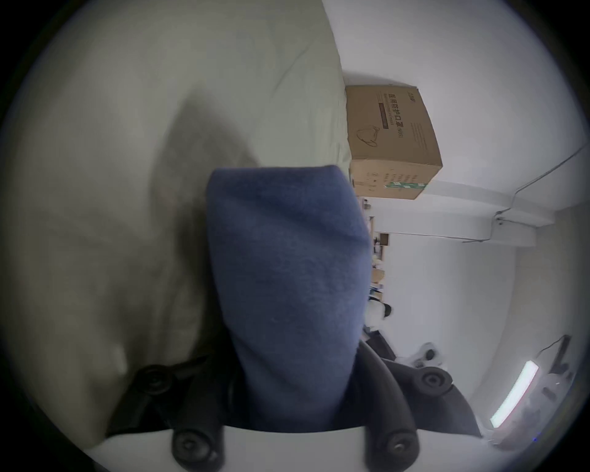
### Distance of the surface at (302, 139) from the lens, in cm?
13.5

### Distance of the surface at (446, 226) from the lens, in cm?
255.0

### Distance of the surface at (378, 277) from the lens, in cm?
245.5

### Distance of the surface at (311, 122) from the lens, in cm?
15.3

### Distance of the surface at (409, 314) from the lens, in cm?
260.9

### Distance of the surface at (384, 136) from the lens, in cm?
71.9

